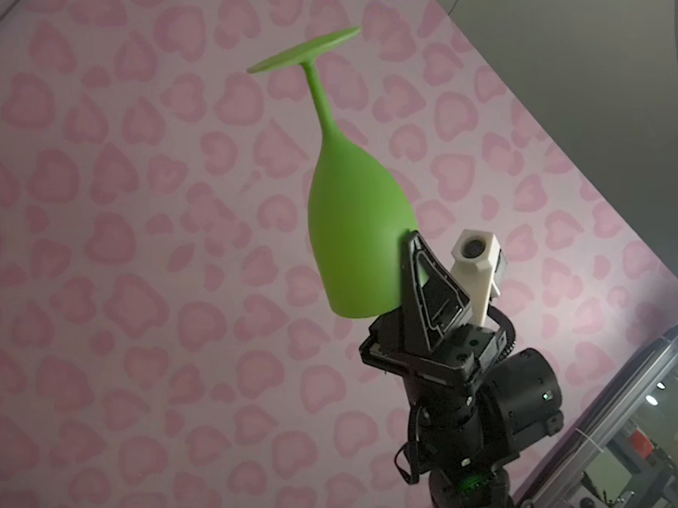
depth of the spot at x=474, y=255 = 0.423 metres
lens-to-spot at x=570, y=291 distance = 0.795 metres
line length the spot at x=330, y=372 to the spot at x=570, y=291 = 0.407 metres
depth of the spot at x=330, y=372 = 0.775 metres
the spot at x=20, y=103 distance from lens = 0.745 metres
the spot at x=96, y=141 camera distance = 0.753 metres
